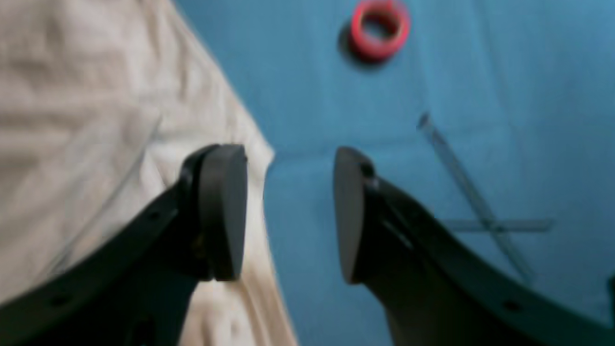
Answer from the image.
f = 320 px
Is distance camera to the surface at (40, 101) smaller than 50 centimetres? Yes or no?
Yes
i need the depth for the surface at (332, 91)
A rough figure will do. Write numbers in words.
Twenty-six centimetres
Let me know the depth of the surface at (332, 144). A rough figure will do. Write numbers in words.
Twenty-five centimetres
From the camera, how far is the surface at (87, 9)? A rough figure will do. Write numbers in words.
Twenty-four centimetres
The surface at (525, 240) is how far from the camera? A rough figure will do. Write numbers in words.
Twenty-six centimetres
how far between the surface at (258, 105) and the surface at (332, 91)
A rough figure will do. Write numbers in words.
Six centimetres
Find the distance between the surface at (351, 80) and the camera. A rough figure will do. Write numbers in words.
Twenty-seven centimetres
Distance of the surface at (258, 105) from the lens? A rough figure will do. Write numbers in words.
Twenty-four centimetres
